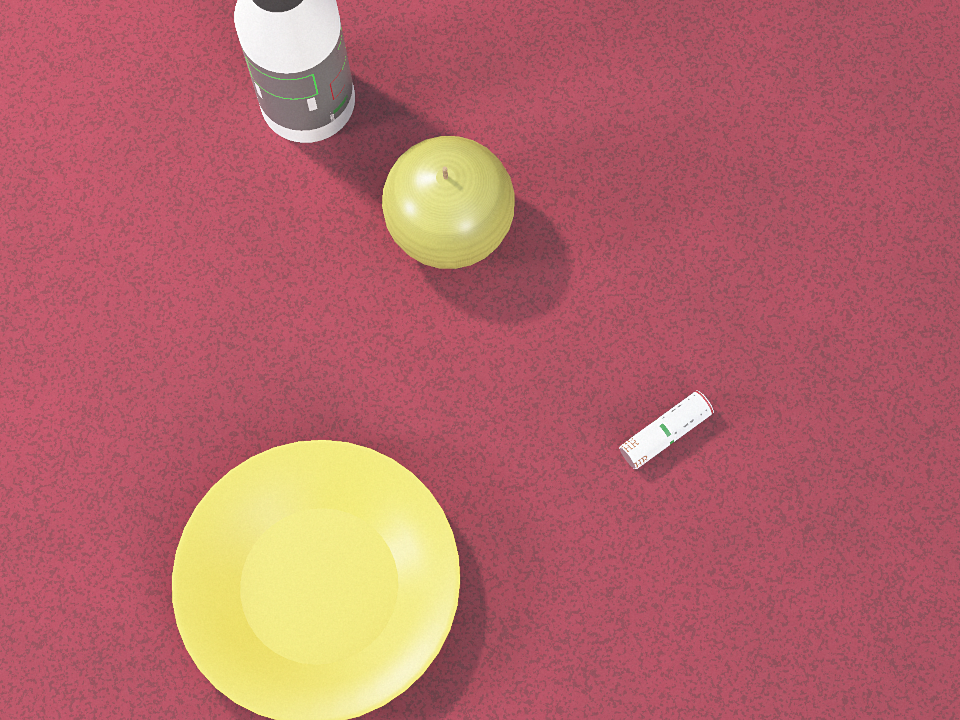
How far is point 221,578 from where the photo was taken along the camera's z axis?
948 mm

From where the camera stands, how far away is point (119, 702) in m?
0.939

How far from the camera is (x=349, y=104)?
3.372 ft

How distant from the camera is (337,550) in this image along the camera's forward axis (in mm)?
956

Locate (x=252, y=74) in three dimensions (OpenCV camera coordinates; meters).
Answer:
(-0.117, -0.147, 0.983)

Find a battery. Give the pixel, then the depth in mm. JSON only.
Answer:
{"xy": [666, 429], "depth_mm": 961}

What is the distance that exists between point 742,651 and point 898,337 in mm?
185

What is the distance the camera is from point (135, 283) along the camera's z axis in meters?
1.011

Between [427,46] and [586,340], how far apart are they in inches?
7.57

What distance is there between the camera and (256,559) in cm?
95.6

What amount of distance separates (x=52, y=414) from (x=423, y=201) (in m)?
0.224

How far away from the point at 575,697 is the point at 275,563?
0.164m

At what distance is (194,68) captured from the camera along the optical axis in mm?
1051

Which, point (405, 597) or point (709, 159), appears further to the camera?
point (709, 159)

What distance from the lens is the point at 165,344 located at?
0.999 m

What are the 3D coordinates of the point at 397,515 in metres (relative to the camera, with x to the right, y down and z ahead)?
(-0.041, 0.078, 0.954)
